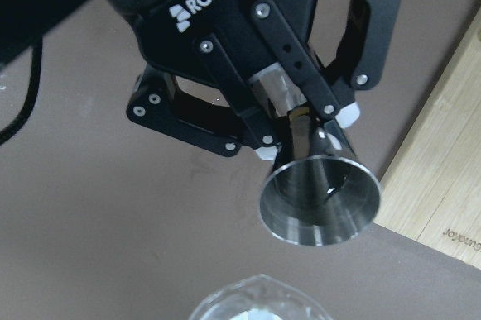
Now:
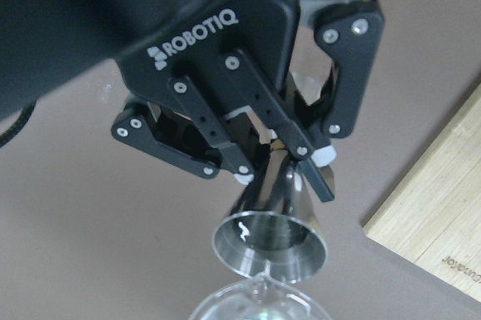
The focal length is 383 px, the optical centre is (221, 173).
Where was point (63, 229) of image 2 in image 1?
[48, 260]
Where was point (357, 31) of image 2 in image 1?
out of view
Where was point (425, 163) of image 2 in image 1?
[413, 138]
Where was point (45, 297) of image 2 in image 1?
out of view
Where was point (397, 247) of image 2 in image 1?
[398, 227]
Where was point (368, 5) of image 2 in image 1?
out of view
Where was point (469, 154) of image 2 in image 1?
[453, 124]
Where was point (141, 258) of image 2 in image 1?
[137, 280]
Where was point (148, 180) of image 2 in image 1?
[138, 194]
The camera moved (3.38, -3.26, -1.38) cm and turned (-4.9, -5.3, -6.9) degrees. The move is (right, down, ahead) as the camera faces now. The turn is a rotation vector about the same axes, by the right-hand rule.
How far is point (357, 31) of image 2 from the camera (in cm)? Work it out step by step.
In image 1: out of view, so can't triangulate
Depth by eye: about 14.5 cm
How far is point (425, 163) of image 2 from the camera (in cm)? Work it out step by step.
In image 1: (413, 138)
Lens distortion: small
Without the rotation = (413, 138) rotated by (4.9, 5.3, 6.9) degrees = (467, 129)
Parallax in x = 467 - 425 = 42 px
Pixels from centre = 467 - 221 = 246 px
Depth = (focal length * move right - pixels from centre * move ahead) / parallax = (383 * 3.38 - 246 * (-1.38)) / 42 = (1294.54 - (-339.48)) / 42 = 1634.02 / 42 = 38.9 cm
